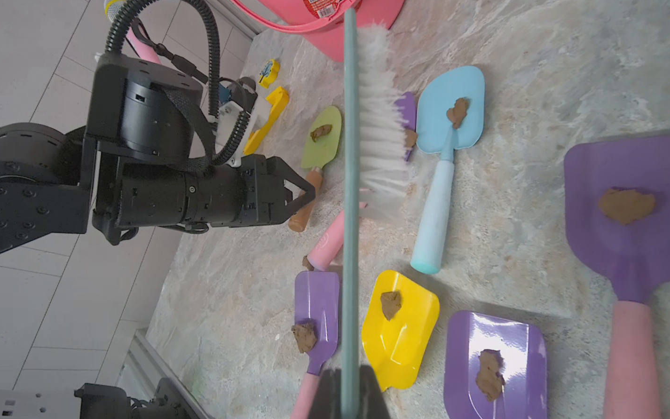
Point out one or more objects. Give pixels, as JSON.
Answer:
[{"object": "brush", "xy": [379, 122]}]

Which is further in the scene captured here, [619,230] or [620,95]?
[620,95]

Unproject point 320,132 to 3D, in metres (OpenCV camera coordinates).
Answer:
(-0.021, -0.106, 0.467)

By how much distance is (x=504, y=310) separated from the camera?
0.244m

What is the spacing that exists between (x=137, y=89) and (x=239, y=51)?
0.682 meters

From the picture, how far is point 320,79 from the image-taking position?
21.02 inches

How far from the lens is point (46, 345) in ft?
2.037

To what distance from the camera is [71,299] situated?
0.640m

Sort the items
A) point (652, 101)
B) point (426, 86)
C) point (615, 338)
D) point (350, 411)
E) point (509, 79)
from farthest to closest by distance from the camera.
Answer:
1. point (426, 86)
2. point (509, 79)
3. point (652, 101)
4. point (615, 338)
5. point (350, 411)

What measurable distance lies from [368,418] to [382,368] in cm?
23.5

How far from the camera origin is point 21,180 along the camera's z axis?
21.3 centimetres

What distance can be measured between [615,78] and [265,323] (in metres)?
0.445

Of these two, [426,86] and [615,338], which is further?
[426,86]

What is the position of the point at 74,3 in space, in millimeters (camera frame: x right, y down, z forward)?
(-498, -369, 613)

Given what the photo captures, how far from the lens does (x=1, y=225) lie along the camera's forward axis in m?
0.220

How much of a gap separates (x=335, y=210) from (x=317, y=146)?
111 mm

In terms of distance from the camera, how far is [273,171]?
0.355m

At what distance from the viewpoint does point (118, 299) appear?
2.265 feet
